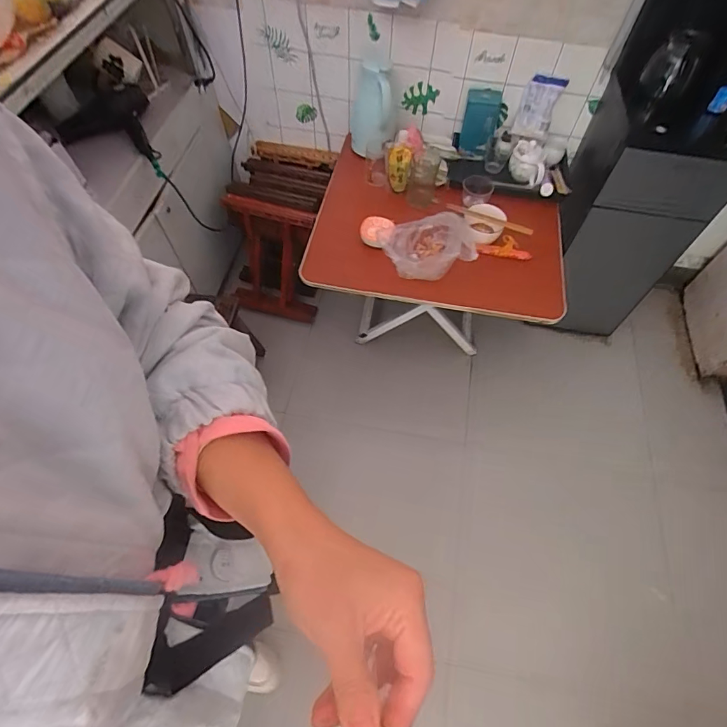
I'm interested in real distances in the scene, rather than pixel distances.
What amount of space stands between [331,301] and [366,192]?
0.391m

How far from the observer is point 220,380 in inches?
11.34

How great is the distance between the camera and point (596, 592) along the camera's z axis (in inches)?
45.74

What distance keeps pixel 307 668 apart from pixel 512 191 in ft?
4.470

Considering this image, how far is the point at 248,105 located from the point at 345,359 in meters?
0.852

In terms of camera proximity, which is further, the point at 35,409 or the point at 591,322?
the point at 591,322

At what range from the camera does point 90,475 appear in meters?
0.205

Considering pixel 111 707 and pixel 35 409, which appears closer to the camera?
pixel 35 409

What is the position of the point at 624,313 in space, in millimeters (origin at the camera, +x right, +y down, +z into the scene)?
(884, -166, 1435)

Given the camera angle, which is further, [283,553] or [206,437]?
[206,437]

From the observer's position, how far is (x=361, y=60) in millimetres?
1185

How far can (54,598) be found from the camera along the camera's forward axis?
16.0 centimetres

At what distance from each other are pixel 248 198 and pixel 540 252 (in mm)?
905

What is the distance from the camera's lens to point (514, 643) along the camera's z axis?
1.080 m

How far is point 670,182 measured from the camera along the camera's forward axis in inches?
41.11

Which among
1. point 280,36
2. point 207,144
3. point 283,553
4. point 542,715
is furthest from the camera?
point 207,144

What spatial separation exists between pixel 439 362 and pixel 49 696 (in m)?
1.308

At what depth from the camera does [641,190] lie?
42.50 inches

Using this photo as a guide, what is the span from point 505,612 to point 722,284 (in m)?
1.407

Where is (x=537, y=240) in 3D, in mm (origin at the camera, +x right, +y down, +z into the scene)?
(456, -321, 1118)

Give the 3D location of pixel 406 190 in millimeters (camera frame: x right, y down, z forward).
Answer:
(124, -485, 1219)

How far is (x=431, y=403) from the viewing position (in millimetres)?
1398

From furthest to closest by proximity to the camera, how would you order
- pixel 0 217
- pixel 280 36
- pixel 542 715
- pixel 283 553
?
pixel 280 36
pixel 542 715
pixel 283 553
pixel 0 217
